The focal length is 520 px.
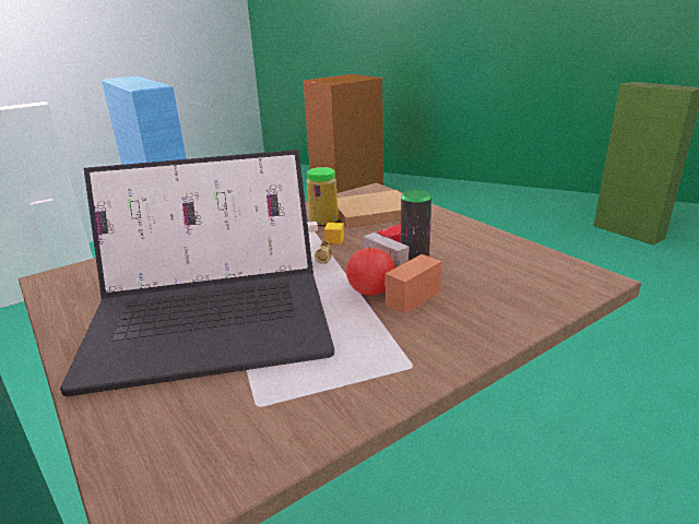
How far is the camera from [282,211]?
2.937 feet

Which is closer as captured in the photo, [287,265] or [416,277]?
[416,277]

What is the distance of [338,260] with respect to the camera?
97.5 centimetres

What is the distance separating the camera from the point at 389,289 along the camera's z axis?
2.640 ft

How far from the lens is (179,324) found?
77.2 cm

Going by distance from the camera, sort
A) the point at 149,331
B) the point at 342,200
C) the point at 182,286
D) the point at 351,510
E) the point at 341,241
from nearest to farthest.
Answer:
the point at 149,331 → the point at 182,286 → the point at 341,241 → the point at 342,200 → the point at 351,510

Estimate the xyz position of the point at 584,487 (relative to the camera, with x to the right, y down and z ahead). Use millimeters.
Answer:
(722, 692, 1588)

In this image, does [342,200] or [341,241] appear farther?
[342,200]

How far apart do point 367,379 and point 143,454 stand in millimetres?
273

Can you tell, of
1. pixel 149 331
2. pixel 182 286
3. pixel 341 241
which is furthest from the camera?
pixel 341 241

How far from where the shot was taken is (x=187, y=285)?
2.868 feet

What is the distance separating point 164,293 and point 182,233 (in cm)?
10.5

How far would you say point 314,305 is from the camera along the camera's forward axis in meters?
0.810

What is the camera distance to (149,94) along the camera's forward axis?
1868 mm

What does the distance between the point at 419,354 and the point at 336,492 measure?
108.1 centimetres

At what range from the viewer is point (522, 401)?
193.6 cm

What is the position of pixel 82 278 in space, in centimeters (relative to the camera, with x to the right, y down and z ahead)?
(-48.8, 3.1, 94.7)

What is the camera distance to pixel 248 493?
515 millimetres

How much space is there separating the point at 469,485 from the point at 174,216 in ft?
4.137

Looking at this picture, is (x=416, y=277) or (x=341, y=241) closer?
(x=416, y=277)

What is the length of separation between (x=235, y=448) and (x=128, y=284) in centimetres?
41.3

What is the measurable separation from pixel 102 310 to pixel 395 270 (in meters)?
0.468

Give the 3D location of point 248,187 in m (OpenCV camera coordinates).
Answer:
(-0.173, -0.128, 0.885)
